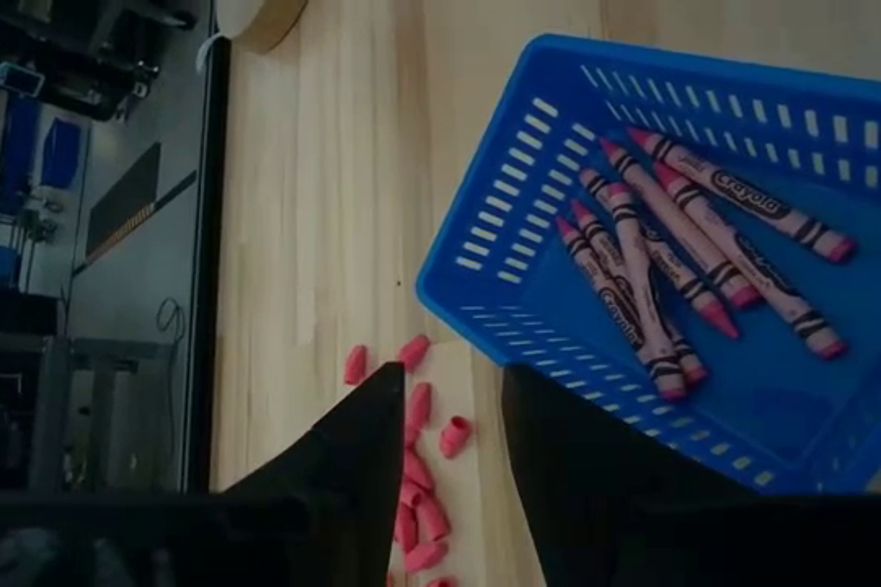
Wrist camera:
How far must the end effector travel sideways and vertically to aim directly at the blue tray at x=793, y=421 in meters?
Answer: That's 0.111 m right and 0.039 m down.
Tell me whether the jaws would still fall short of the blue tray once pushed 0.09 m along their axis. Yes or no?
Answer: No
